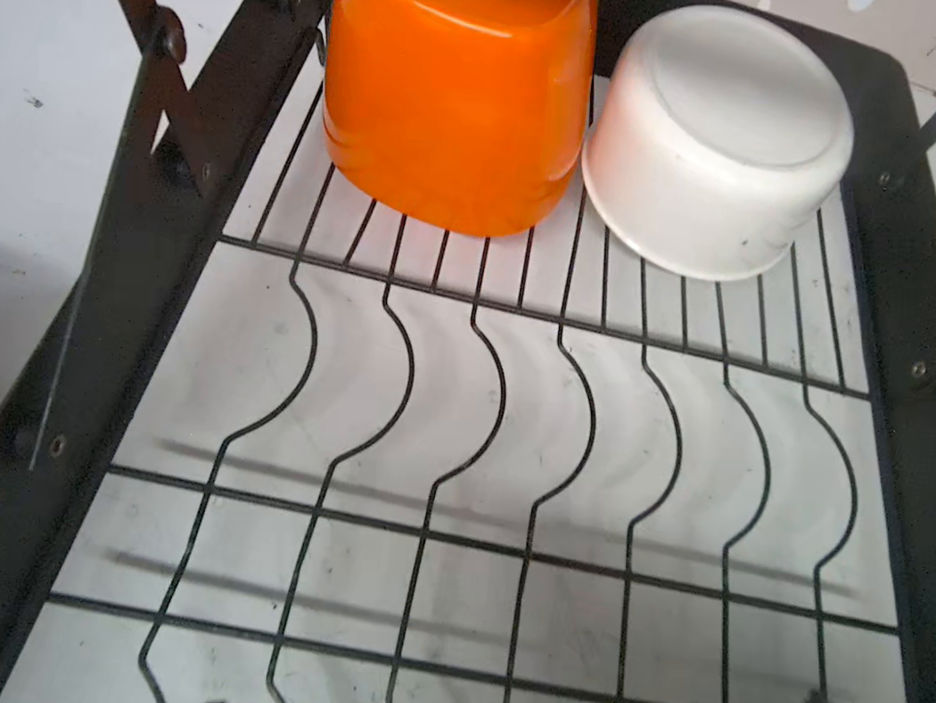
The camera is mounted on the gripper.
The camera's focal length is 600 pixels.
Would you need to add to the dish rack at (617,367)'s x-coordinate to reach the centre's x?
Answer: No.
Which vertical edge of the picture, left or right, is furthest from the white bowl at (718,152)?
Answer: Left.
